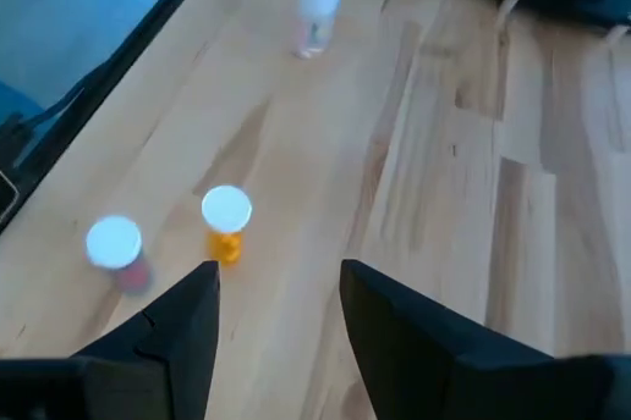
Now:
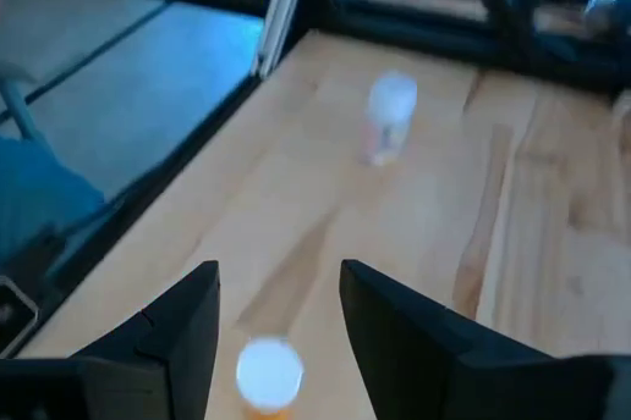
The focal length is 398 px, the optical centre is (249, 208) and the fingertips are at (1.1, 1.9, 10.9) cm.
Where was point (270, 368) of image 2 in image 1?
[228, 204]
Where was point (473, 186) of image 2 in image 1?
[385, 75]
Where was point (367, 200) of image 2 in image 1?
[297, 90]
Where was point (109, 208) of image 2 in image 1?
[66, 102]
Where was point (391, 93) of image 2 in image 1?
out of view
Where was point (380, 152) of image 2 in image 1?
[309, 47]
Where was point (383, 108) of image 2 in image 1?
[312, 5]
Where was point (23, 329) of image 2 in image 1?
[8, 206]
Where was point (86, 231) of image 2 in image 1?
[49, 122]
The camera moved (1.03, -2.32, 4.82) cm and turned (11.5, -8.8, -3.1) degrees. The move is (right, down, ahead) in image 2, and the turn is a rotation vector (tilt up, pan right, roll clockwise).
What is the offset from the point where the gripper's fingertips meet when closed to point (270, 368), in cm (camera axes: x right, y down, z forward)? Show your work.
In image 1: (228, 204)
Lens distortion: small
Corrected for the turn = (228, 204) rotated by (-11.5, 8.8, 3.1) degrees = (288, 286)
Disparity in y = 286 - 368 = -82 px
Pixels from centre = 286 - 208 = 78 px
Depth = (focal length · move down - pixels from centre · move ahead) / disparity = (398 · (-2.32) - 78 · 4.82) / (-82) = (-923.36 - 375.96) / (-82) = -1299.32 / (-82) = 15.8 cm
Right of the camera = (x - centre x) · depth / focal length = (270 - 249) · 15.8 / 398 = 0.8 cm
Down from the camera = (y - centre y) · depth / focal length = (368 - 208) · 15.8 / 398 = 6.4 cm
From the fingertips = (right, down, depth) - fingertips = (0.8, 6.4, 15.8) - (1.1, 1.9, 10.9) = (-0.3, 4.5, 4.9) cm
Between the fingers? no
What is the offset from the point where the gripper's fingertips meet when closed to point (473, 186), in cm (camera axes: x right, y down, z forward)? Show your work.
In image 1: (385, 75)
Lens distortion: small
Corrected for the turn = (385, 75) rotated by (-11.5, 8.8, 3.1) degrees = (455, 163)
Disparity in y = 163 - 186 = -23 px
Pixels from centre = 163 - 208 = -45 px
Depth = (focal length · move down - pixels from centre · move ahead) / disparity = (398 · (-2.32) - (-45) · 4.82) / (-23) = (-923.36 - (-216.9)) / (-23) = -706.46 / (-23) = 30.7 cm
Right of the camera ≈ 17.5 cm
Down from the camera ≈ -1.8 cm
From the fingertips = (right, down, depth) - fingertips = (17.5, -1.8, 30.7) - (1.1, 1.9, 10.9) = (16.4, -3.7, 19.8) cm
Between the fingers? no
